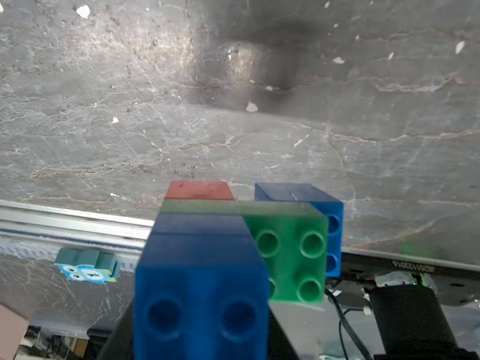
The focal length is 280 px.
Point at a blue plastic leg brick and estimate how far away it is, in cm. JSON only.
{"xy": [179, 272], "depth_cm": 6.2}
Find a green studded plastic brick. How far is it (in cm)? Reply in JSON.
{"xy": [288, 227], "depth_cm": 10.4}
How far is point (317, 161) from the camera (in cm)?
21.2
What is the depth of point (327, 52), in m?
0.154
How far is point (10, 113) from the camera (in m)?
0.207
